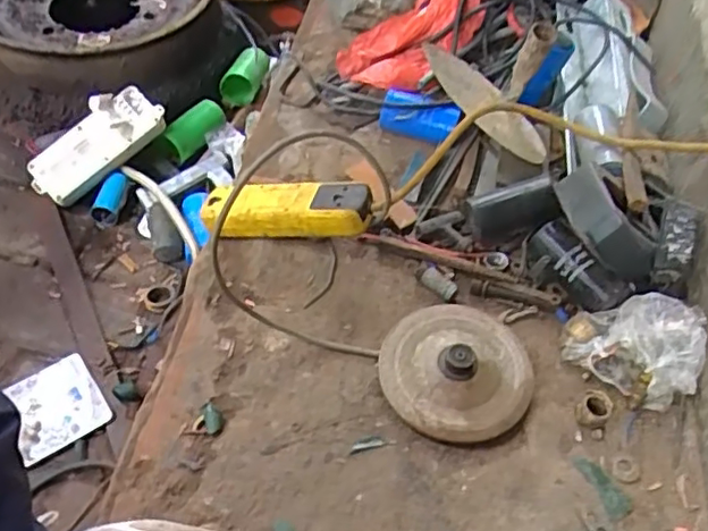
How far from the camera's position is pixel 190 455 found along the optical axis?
606 millimetres

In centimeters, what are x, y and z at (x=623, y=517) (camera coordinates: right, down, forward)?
(23.2, 21.7, 56.4)

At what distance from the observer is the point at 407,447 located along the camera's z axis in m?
0.60

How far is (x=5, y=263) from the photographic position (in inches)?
37.22

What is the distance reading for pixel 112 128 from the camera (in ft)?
3.30

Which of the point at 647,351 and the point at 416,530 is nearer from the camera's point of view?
the point at 416,530

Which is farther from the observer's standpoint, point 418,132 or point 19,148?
point 19,148

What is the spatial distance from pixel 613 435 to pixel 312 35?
789 millimetres

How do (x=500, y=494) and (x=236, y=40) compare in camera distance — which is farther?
(x=236, y=40)

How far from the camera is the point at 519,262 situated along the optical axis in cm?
72.9

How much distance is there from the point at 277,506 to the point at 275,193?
0.34 metres

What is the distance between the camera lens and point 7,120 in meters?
1.12

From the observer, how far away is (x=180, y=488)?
23.04 inches

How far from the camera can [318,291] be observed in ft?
2.34

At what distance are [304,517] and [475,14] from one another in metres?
0.71

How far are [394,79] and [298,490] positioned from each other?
54.1 centimetres

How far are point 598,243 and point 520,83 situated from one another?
271 millimetres

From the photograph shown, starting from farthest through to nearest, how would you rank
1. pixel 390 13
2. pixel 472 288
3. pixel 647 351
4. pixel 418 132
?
pixel 390 13
pixel 418 132
pixel 472 288
pixel 647 351

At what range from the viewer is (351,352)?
659 millimetres

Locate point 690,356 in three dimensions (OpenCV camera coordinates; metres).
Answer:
(0.307, 0.084, 0.603)

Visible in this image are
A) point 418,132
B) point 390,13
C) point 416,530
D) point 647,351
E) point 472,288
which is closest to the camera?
point 416,530

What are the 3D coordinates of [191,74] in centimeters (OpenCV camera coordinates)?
(-26.2, -30.7, 109.7)

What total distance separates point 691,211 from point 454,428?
0.32m
